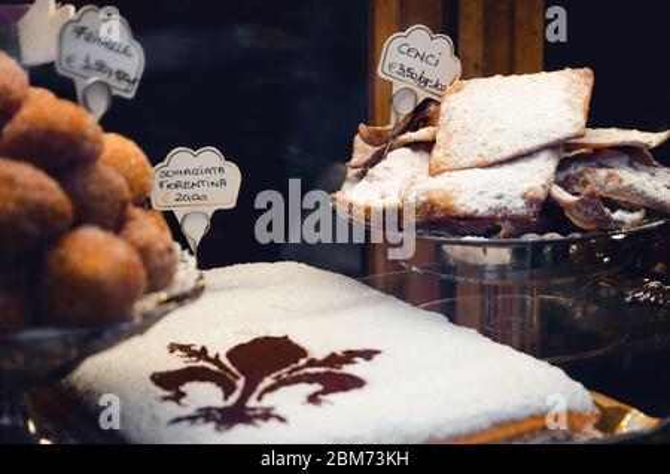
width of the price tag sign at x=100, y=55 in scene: 0.064 m
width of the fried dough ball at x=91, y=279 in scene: 0.062 m
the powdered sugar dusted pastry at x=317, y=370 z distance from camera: 0.977 m
